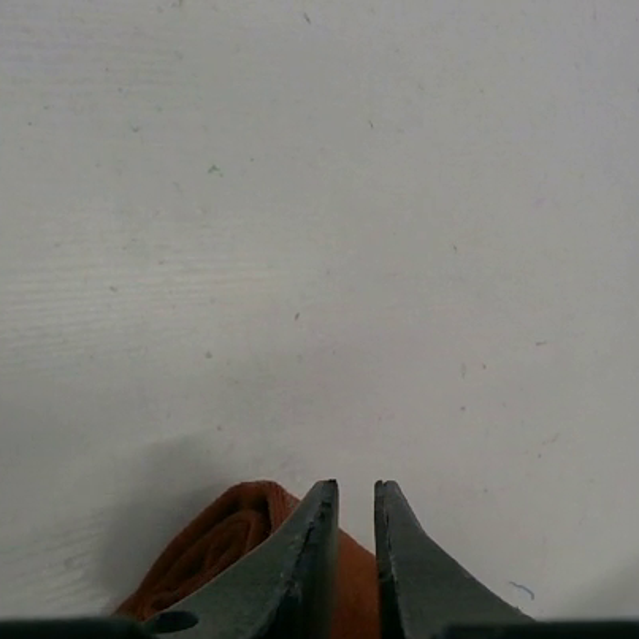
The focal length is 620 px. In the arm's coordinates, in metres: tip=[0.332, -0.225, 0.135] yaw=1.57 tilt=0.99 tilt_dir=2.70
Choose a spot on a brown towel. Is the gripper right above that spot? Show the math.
Brown towel: at (179, 574)
Going straight down, the gripper lands at: (200, 448)
Error right in the image ≈ -0.012 m
Error up in the image ≈ -0.046 m
Image right, in the arm's axes = (cos(yaw), sin(yaw)) = (cos(1.57), sin(1.57)) = (0.001, 1.000)
Image up, in the arm's axes = (-sin(yaw), cos(yaw)) = (-1.000, 0.001)
Move = error right × image right + error up × image up = -0.012 × (0.001, 1.000) + (-0.046) × (-1.000, 0.001) = (0.046, -0.012) m
New position = tip + move = (0.332, -0.225) + (0.046, -0.012) = (0.378, -0.237) m
Length of the move = √(0.046² + (-0.012)²) = 0.048 m
Lined up (within 0.02 m)? 0.048 ≥ 0.02, so no
